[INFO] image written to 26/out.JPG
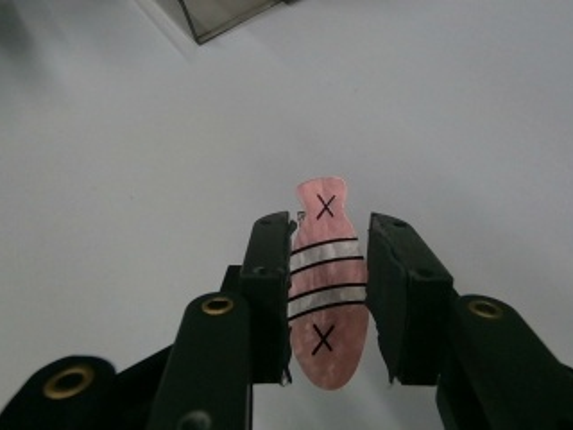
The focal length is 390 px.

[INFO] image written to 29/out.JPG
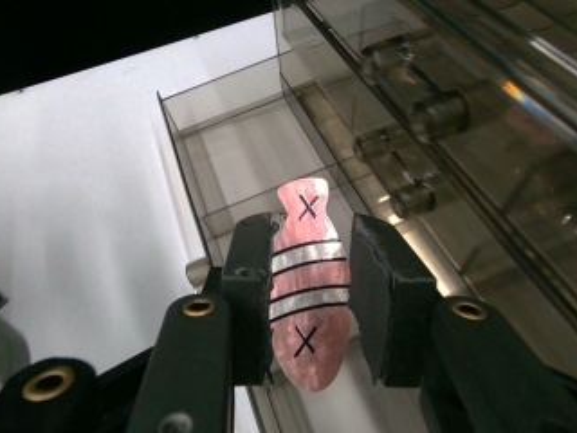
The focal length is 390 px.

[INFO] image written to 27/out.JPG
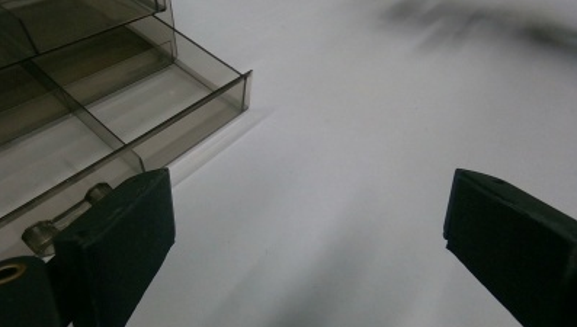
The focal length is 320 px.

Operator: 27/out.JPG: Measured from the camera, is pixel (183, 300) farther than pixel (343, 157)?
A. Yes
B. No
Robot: B
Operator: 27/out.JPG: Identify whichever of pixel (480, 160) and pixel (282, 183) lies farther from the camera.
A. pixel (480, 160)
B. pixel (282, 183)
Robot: A
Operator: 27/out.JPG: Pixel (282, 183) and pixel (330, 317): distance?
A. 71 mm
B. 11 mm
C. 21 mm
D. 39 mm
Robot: A
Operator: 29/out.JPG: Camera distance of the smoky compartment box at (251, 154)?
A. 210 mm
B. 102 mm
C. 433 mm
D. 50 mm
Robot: A
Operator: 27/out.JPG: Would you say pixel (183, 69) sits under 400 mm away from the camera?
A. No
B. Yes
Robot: B
